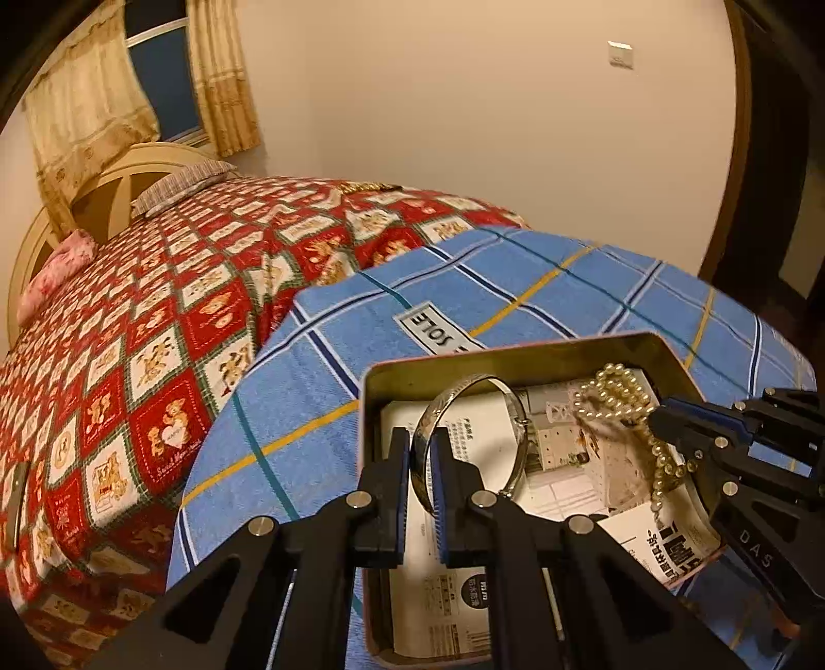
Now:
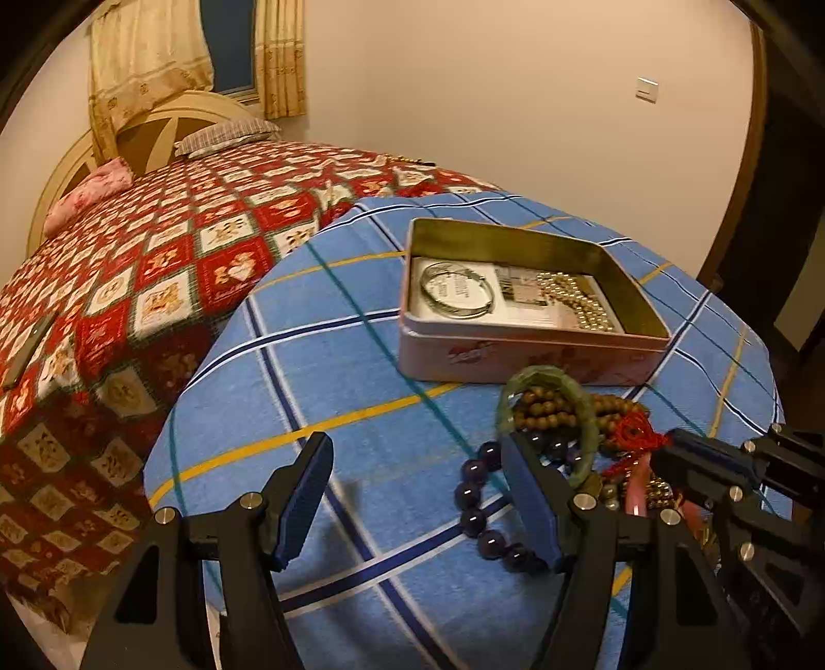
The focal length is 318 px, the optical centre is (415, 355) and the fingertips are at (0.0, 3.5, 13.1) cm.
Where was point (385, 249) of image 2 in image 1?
[337, 402]
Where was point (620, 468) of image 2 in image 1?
out of view
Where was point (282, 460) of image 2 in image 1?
out of view
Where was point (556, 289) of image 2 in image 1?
[599, 418]
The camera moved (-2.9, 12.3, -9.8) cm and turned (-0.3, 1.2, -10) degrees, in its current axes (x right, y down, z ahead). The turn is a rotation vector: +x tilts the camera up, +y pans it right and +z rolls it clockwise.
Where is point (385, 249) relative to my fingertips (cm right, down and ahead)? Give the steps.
Same point in image 1: (337, 402)
Lens distortion: small
With the camera's turn undone = (337, 402) rotated by (0.3, -1.2, 10) degrees = (323, 386)
Parallax in y = 386 − 249 = 137 px
Pixels from centre = 386 − 355 = 31 px
Depth = (focal length × move down − pixels from centre × move ahead) ÷ parallax = (318 × 12.3 − 31 × (-9.8)) ÷ 137 = (3911.4 − (-303.8)) ÷ 137 = 4215.2 ÷ 137 = 30.8 cm
Right of the camera ≈ -3.0 cm
Down from the camera ≈ -10.6 cm
Offset = (right, down, depth) − fingertips = (-3.0, -10.6, 30.8) − (0.0, 3.5, 13.1) = (-3.0, -14.1, 17.7) cm
Between the fingers? no
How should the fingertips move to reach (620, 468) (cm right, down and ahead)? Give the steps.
Same point in image 1: out of view, so can't triangulate
Depth ≈ 14.1 cm
Right of the camera ≈ 11.4 cm
Down from the camera ≈ 6.3 cm
Offset = (right, down, depth) − fingertips = (11.4, 6.3, 14.1) − (0.0, 3.5, 13.1) = (11.4, 2.8, 1.0) cm
Between the fingers? no
